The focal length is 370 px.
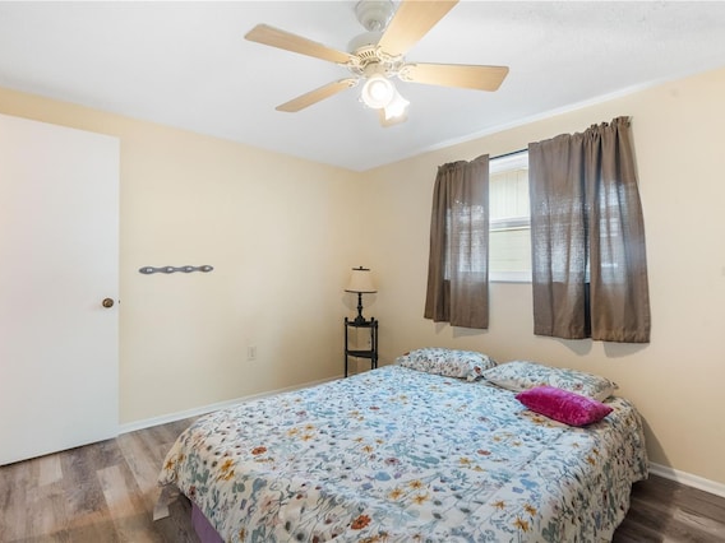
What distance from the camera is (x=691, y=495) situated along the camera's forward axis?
2.02m

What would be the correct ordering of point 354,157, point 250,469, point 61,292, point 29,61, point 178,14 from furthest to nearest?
point 354,157 > point 61,292 > point 29,61 > point 178,14 > point 250,469

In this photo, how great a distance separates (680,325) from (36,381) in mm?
3880

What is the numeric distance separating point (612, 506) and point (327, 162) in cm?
343

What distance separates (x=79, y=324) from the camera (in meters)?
2.45

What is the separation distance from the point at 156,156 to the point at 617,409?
11.5 feet

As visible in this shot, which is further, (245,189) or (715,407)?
(245,189)

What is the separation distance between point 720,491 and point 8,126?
4.56m

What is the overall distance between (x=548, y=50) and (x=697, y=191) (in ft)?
3.82

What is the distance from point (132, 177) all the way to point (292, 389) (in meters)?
2.31

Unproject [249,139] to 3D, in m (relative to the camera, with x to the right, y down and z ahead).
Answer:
(-0.98, -1.14, 3.22)

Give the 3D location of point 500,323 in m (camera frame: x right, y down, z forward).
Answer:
(1.08, 0.40, 2.93)

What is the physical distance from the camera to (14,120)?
7.37ft

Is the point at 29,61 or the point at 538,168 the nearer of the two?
the point at 29,61

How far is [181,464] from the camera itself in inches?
65.7

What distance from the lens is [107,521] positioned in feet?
5.73

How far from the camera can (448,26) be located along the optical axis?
5.65 ft

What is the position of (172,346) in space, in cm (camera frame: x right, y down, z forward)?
(-151, 59, 295)

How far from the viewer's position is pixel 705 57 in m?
1.98

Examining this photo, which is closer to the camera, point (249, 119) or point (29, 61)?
point (29, 61)

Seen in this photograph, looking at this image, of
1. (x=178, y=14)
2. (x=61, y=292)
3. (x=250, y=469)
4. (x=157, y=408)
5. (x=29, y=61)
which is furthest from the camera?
(x=157, y=408)

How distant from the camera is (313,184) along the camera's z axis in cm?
382

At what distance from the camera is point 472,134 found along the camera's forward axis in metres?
3.07
